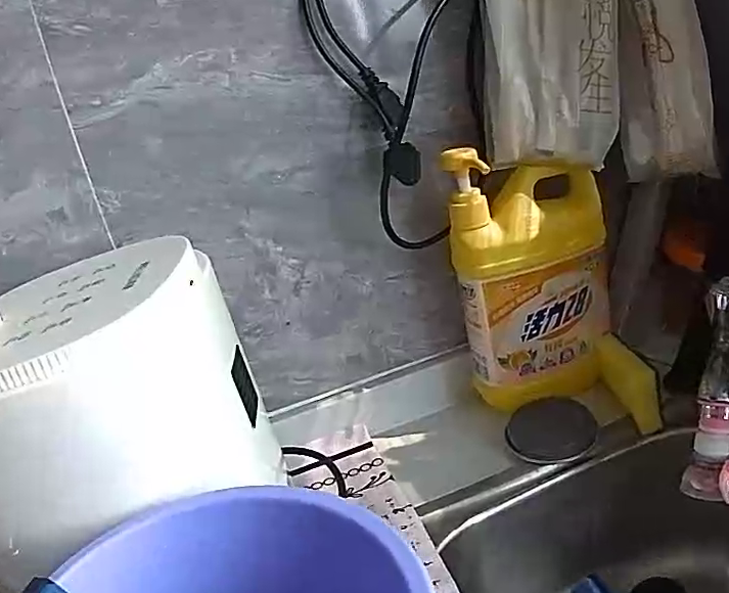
What's the distance from my viewpoint to the steel sink @ column 727, row 578, in metres? Use a full sentence.
The z-distance from the camera to the steel sink @ column 727, row 578 is 0.478 meters.
What's the camera's distance to the spot at pixel column 473, row 497, in metres? Use a full sentence.
Looking through the camera, the spot at pixel column 473, row 497 is about 0.485 meters away.
Depth to the spot at pixel column 373, row 562, please. (Unit: metres) Use a full sentence.
Along the camera's viewing axis, the spot at pixel column 373, row 562 is 0.246 meters out.
